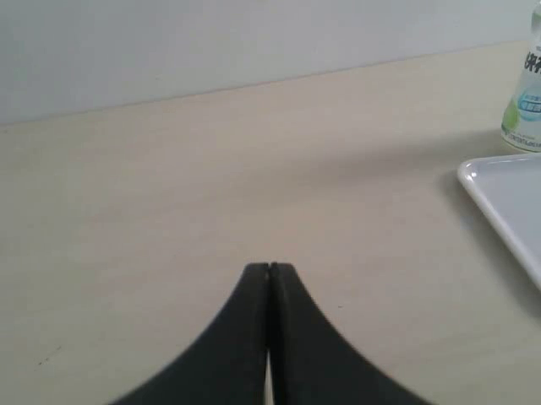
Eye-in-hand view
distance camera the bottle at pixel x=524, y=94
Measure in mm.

440 mm

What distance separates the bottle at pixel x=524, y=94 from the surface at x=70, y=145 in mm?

552 mm

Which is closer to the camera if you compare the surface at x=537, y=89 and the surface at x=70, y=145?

the surface at x=537, y=89

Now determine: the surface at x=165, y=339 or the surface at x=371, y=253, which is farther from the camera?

the surface at x=371, y=253

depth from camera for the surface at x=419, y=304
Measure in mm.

315 mm

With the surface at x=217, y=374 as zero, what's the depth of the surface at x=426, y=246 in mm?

297 mm

